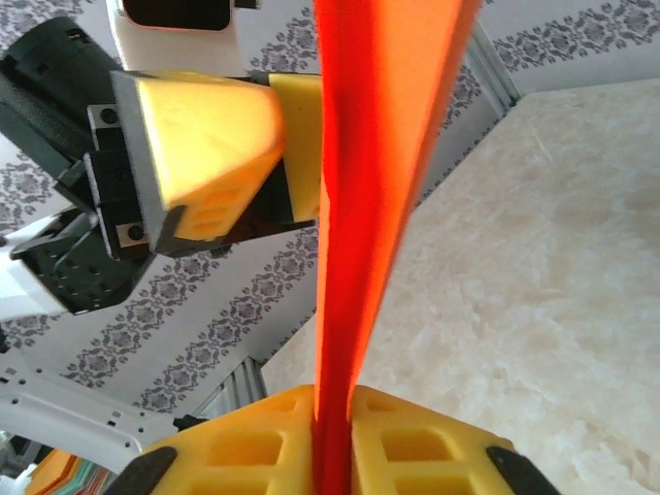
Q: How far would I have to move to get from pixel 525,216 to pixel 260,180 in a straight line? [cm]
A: 50.3 cm
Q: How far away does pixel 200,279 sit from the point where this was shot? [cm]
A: 73.1 cm
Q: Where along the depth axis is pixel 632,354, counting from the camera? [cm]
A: 32.9 cm
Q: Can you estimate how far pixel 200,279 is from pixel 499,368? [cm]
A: 52.4 cm
